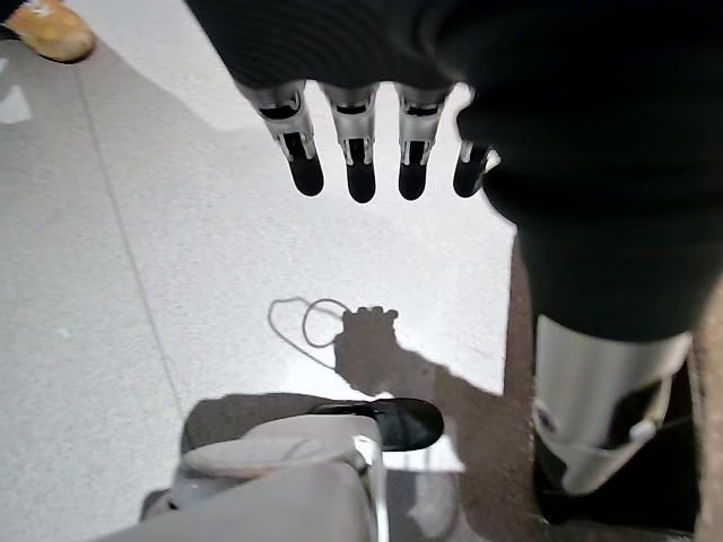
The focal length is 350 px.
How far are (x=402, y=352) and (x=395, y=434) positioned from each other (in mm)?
113

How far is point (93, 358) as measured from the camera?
0.475 meters

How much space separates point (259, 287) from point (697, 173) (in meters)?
0.520

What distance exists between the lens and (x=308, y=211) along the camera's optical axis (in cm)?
57.0

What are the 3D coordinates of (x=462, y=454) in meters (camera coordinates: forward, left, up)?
(0.497, -0.131, -0.229)

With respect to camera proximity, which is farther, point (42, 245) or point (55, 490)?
point (42, 245)

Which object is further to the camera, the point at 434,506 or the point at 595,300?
the point at 434,506

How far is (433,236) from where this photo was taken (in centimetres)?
58.0

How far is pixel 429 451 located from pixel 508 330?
8.53 inches

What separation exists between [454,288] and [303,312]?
239 millimetres

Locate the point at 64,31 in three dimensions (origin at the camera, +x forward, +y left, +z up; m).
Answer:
(0.575, 0.503, 0.431)

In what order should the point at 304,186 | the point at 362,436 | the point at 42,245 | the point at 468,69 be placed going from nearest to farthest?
the point at 468,69, the point at 304,186, the point at 362,436, the point at 42,245

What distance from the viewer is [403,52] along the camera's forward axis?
0.243 feet

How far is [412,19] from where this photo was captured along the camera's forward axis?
63 mm

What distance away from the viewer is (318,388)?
497 mm

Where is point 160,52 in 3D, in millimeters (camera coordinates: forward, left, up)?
(630, 371, 426)

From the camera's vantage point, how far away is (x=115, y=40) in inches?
24.74

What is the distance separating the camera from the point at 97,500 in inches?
16.82

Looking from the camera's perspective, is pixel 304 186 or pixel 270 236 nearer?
pixel 304 186

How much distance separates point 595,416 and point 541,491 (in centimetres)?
50.9

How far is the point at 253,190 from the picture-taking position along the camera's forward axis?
57.0cm

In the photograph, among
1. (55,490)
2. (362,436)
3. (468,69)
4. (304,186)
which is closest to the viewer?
(468,69)

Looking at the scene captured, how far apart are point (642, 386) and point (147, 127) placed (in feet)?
2.367
